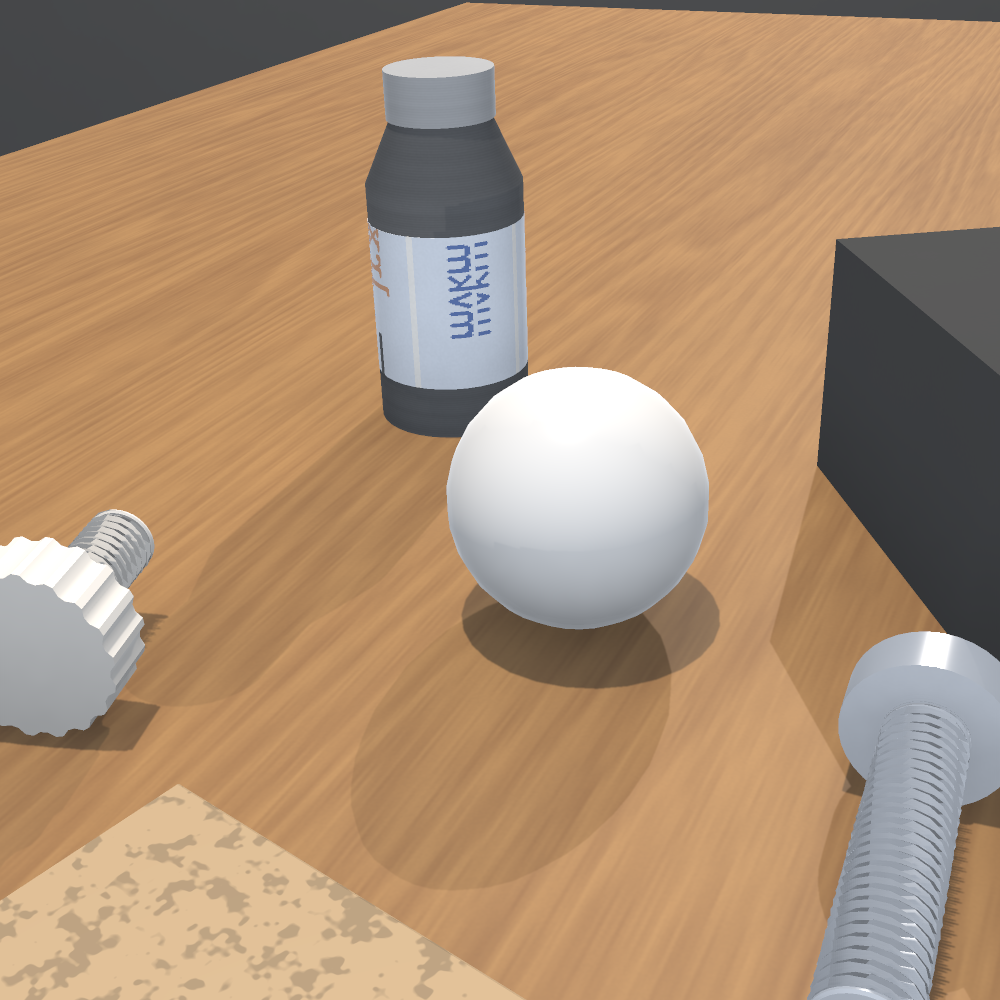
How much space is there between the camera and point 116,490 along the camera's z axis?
36.9 cm

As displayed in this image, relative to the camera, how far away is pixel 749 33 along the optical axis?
96.2cm

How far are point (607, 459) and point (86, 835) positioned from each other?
120 millimetres

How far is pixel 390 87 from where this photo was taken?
0.358m

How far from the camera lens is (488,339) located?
380 mm

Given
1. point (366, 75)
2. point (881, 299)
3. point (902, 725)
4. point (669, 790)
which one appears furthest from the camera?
point (366, 75)

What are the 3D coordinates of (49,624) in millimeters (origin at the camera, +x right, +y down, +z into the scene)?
(-86, 24, 260)

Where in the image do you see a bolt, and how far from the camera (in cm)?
[70,623], 25.9 cm

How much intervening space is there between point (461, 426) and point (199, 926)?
0.211m

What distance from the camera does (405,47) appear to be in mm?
958

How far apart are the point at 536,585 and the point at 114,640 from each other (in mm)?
84

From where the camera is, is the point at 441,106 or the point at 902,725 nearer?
the point at 902,725

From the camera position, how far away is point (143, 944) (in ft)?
0.641

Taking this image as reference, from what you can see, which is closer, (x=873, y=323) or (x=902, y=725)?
(x=902, y=725)

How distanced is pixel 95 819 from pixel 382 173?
0.191 m

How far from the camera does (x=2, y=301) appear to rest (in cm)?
50.9

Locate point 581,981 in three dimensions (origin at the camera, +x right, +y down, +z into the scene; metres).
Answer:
(0.013, 0.076, 0.214)

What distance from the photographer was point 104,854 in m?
0.212
